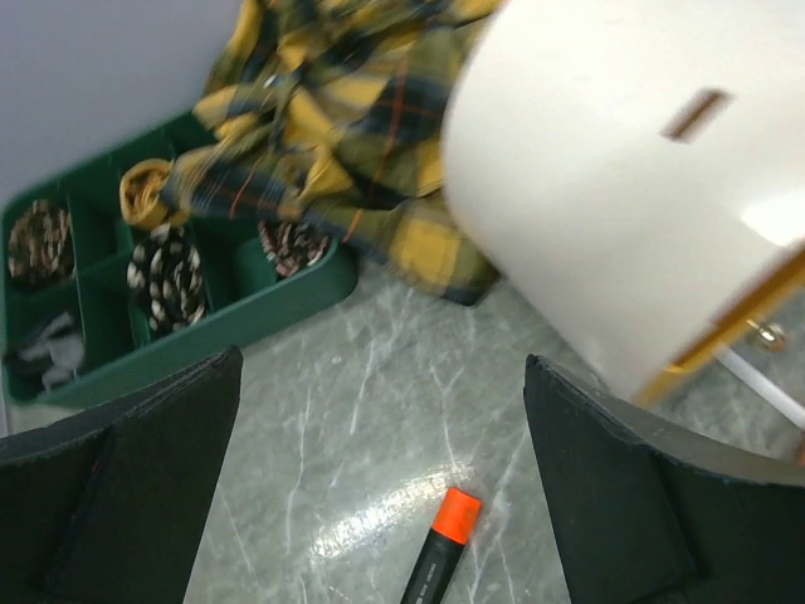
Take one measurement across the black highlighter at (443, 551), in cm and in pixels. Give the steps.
True size ≈ 2.6 cm
Edge pixels: (424, 543), (459, 558)
Size in pixels = √((459 - 424)² + (558 - 543)²) = 38 px
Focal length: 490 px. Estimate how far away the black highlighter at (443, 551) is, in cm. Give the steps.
Depth = focal length · true size / size in pixels = 490 · 2.6 / 38 = 33.5 cm
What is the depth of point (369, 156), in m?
0.389
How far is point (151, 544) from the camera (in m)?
0.097
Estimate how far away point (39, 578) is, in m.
0.070
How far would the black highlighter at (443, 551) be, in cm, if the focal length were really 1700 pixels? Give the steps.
Depth = focal length · true size / size in pixels = 1700 · 2.6 / 38 = 116.3 cm
